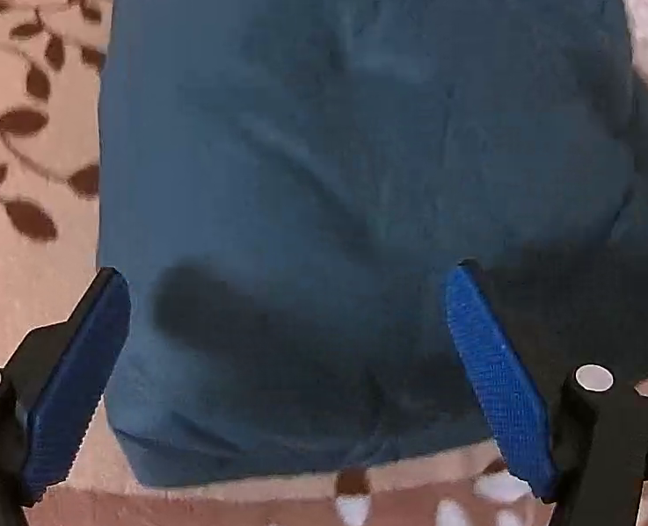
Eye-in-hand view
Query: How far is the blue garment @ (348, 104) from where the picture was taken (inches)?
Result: Depth: 5.8 in.
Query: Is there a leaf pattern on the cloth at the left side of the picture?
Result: Yes, brown leaves.
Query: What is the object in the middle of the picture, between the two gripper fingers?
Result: It is a piece of dark blue fabric, possibly a folded garment or a cushion.
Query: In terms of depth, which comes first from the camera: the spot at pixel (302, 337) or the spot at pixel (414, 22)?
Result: The spot at pixel (302, 337) is nearer.
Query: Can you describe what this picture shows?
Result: A gripper with two blue-padded fingers is held over a dark blue piece of fabric lying on a beige and brown patterned cloth.
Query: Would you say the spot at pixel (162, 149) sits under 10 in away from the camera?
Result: yes
